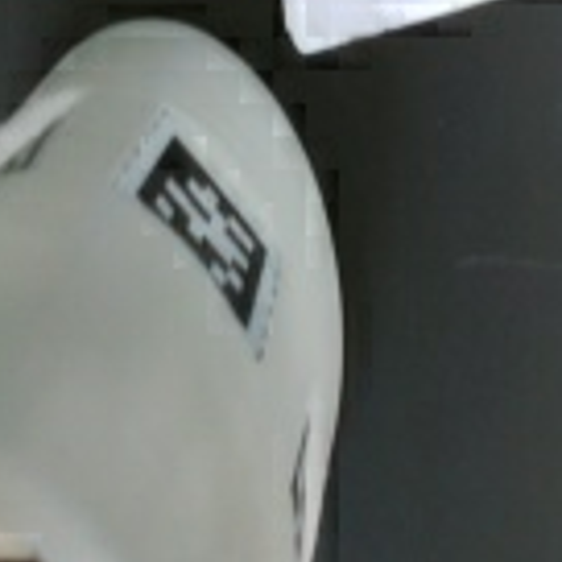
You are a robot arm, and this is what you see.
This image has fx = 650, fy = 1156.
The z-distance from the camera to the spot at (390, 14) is 15 centimeters.
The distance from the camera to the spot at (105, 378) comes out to 7 centimeters.
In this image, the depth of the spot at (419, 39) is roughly 15 centimeters.
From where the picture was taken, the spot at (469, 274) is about 16 centimeters away.
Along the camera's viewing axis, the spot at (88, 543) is 6 centimeters out.
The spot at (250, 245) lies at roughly 11 centimeters from the camera.
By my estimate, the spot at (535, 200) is 15 centimeters from the camera.
